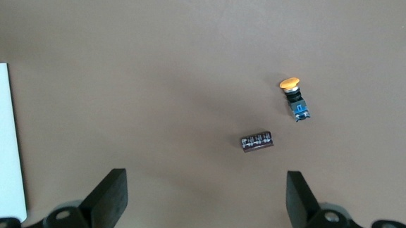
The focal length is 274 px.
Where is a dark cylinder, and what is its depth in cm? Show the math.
Location: (257, 142)
Edges: (241, 145), (271, 138)
Size in the image = sqrt((271 - 241)^2 + (145 - 138)^2) = 31 px
Actual size: about 6.2 cm
Depth = focal length * actual size / size in the image = 274 * 6.2 / 31 = 54.8 cm
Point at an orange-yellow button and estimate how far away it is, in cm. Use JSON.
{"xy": [295, 98], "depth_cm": 52.0}
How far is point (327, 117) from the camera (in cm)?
55.4
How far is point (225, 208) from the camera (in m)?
0.59
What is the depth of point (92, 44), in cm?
55.8
